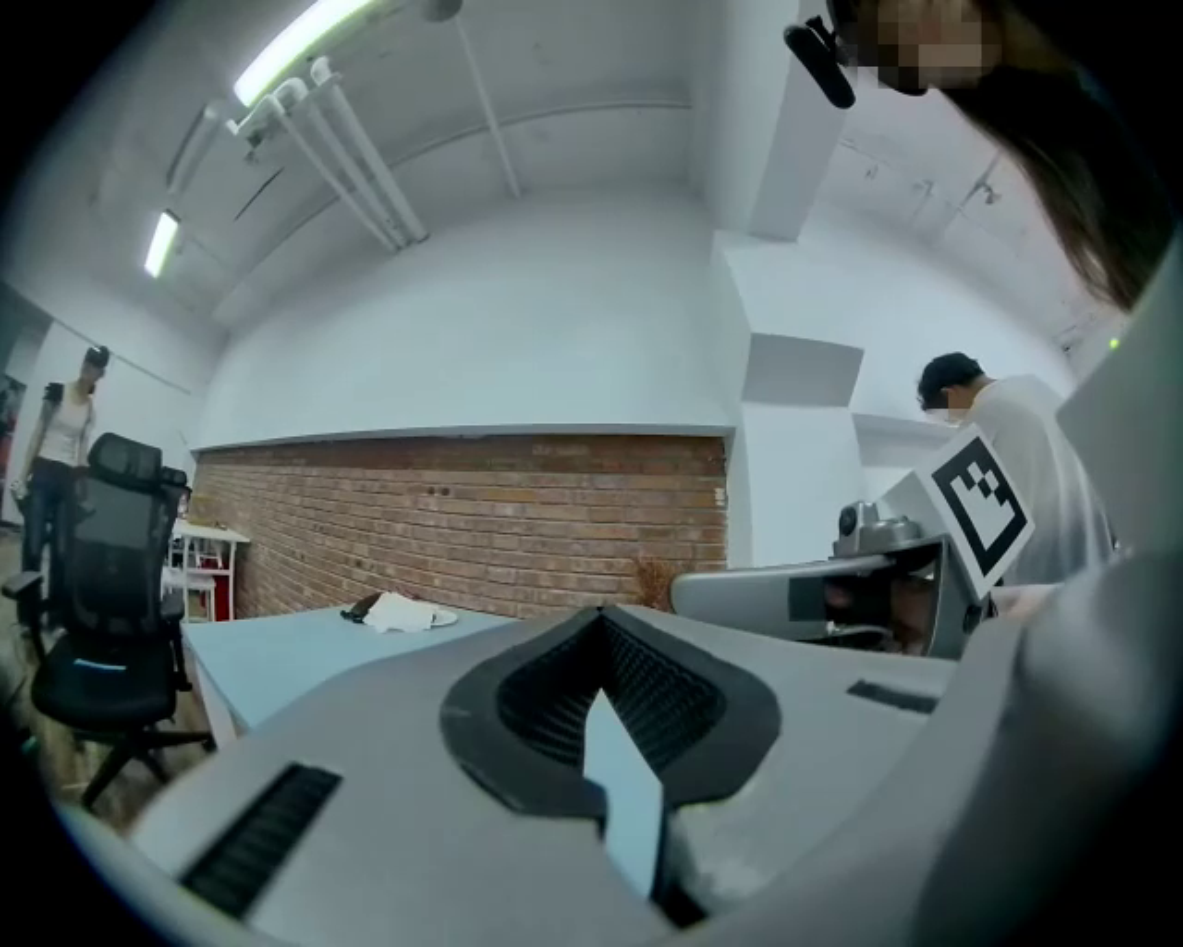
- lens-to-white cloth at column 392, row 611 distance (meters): 0.665
